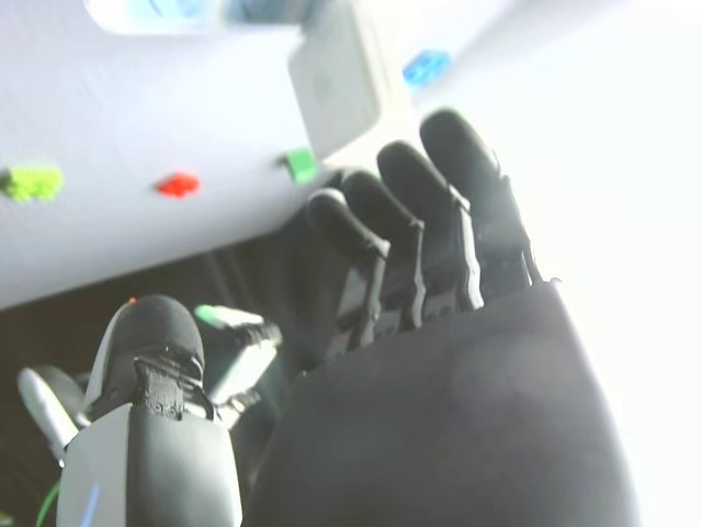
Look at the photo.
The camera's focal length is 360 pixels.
Using depth, how far is the spot at (67, 235) from the spot at (76, 269) in centimeters?
~16.0 cm
Please report the distance between the lens and the spot at (25, 213). Answer in centimeters.
Depth: 33.7 cm.
The spot at (566, 71) to the spot at (4, 203), how far in centimeters?
Estimated: 65.8 cm.
Can you tell how far the spot at (4, 203) is from the camera in centimeters?
Around 30.6 cm.
Camera distance of the spot at (258, 296) in centimeters?
91.8 cm.
What is the depth value of the spot at (51, 36) in centimeters?
It's about 19.0 cm away.
